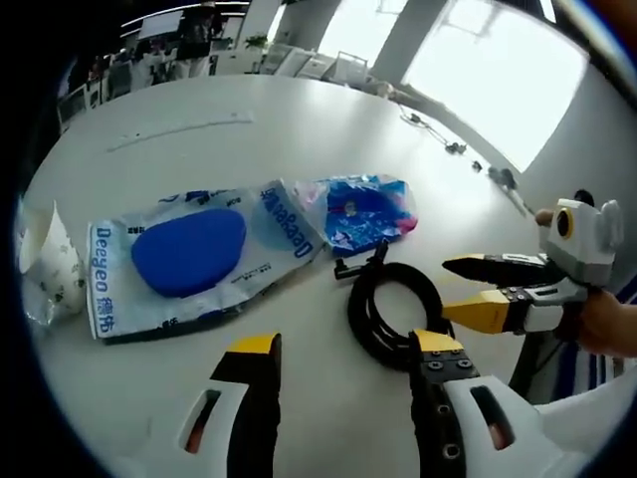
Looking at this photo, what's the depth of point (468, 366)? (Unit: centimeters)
6.6 centimeters

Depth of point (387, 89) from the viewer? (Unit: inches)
60.1 inches

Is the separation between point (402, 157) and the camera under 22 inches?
Yes

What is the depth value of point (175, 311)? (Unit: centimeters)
10.7 centimeters

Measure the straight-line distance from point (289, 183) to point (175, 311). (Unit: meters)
0.185 meters

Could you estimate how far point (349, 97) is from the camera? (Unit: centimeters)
71.0 centimeters

